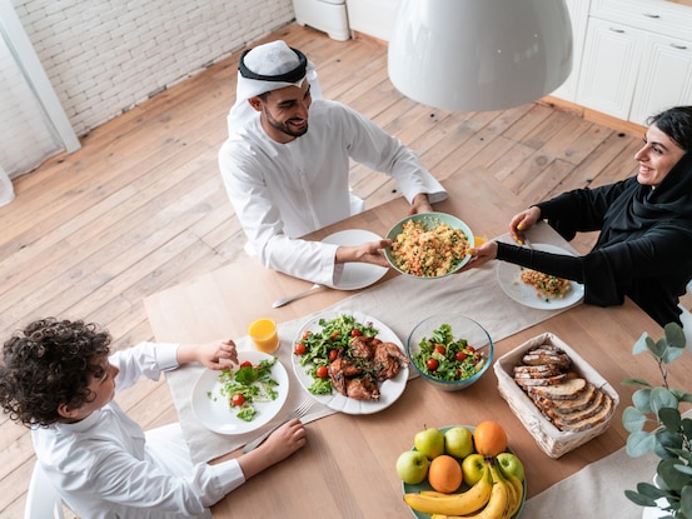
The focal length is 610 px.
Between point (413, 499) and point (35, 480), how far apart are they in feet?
2.80

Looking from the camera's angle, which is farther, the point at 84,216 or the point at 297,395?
the point at 84,216

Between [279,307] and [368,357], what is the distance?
34cm

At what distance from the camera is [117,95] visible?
13.5ft

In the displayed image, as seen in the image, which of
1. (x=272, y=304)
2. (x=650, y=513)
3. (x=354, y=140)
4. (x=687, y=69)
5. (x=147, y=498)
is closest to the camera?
(x=650, y=513)

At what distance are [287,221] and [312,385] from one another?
94 cm

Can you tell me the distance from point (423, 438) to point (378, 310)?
449 mm

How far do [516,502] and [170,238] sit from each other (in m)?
2.54

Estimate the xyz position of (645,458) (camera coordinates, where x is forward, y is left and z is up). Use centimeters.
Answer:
(128, -64, -43)

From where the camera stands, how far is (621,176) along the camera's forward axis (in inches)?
126

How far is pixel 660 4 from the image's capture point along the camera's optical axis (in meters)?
2.94

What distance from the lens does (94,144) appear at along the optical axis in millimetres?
3985

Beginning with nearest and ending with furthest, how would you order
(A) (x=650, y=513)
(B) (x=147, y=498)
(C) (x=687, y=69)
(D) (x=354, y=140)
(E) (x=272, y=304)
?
(A) (x=650, y=513), (B) (x=147, y=498), (E) (x=272, y=304), (D) (x=354, y=140), (C) (x=687, y=69)

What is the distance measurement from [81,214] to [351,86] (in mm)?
1918

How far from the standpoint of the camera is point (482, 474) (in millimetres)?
1242

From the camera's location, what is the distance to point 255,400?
1492 millimetres

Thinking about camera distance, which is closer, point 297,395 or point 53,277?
point 297,395

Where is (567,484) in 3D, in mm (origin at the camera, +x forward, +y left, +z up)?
(1251, -463, -470)

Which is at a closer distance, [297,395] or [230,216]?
[297,395]

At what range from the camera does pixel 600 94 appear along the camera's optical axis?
343 cm

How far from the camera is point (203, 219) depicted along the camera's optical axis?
338cm

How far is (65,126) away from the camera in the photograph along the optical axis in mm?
3856

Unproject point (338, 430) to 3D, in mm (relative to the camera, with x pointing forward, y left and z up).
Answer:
(1411, 17, -400)
